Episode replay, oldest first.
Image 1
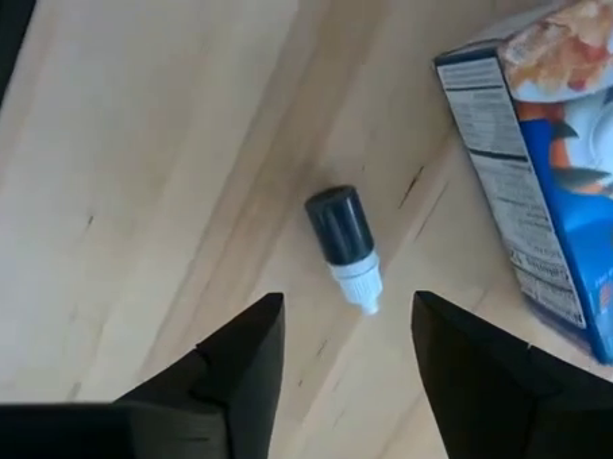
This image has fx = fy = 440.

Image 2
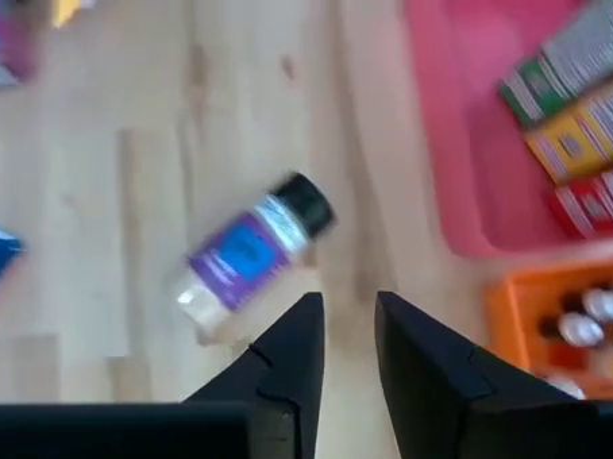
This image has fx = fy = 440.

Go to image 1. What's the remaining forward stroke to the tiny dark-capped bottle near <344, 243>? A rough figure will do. Approx. 4 cm
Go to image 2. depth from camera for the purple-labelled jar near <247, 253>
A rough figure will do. Approx. 26 cm
